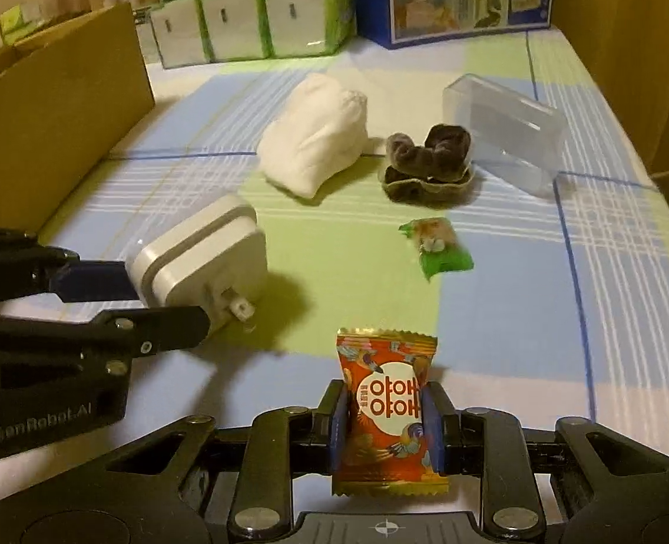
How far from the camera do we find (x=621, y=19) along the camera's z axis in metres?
0.520

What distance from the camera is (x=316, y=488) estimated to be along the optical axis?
15.0 cm

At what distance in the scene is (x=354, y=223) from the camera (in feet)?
0.890

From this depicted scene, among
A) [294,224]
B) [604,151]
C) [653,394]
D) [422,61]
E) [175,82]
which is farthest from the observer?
[175,82]

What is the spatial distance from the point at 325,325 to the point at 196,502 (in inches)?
6.01

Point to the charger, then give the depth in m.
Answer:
(205,256), 0.170 m

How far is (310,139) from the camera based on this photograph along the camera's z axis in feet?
0.928

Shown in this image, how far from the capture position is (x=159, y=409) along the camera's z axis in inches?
7.58

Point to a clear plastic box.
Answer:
[505,132]

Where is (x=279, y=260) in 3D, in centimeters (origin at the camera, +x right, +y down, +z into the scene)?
(-3.2, -0.7, 25.7)

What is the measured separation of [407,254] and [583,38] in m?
0.613

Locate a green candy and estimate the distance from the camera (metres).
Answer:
[437,247], 0.231 metres

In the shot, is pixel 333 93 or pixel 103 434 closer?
pixel 103 434

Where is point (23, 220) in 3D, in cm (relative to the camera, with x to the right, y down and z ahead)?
(-25.6, -4.3, 29.4)

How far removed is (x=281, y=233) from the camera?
0.273m

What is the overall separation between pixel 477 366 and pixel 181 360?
146 millimetres

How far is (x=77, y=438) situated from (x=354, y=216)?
8.17 inches

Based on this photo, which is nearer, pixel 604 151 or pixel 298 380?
pixel 298 380

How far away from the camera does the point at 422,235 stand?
236 mm

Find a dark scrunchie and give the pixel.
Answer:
[429,161]

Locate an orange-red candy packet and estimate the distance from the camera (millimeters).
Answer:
(387, 403), 135 millimeters

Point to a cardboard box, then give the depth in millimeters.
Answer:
(34, 114), 284 millimeters

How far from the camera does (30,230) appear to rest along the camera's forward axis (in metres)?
0.303
